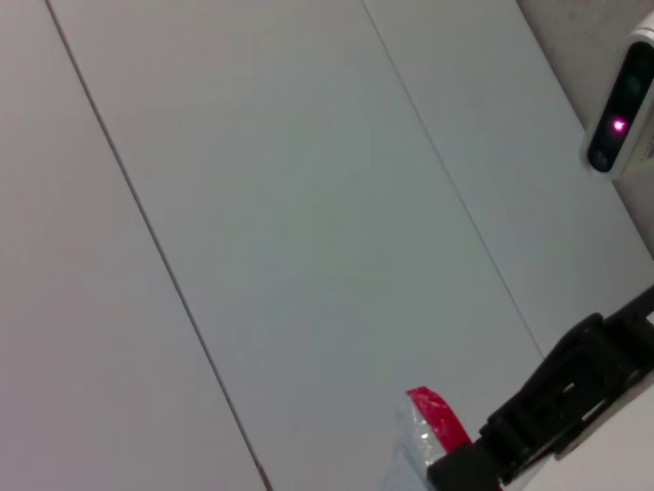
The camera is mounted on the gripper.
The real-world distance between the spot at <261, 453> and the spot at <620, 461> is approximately 32.9 centimetres.
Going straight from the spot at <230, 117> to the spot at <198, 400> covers 22.9 centimetres.
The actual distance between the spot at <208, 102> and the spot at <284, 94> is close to 7.5 centimetres.
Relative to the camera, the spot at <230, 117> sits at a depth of 51.3 centimetres.
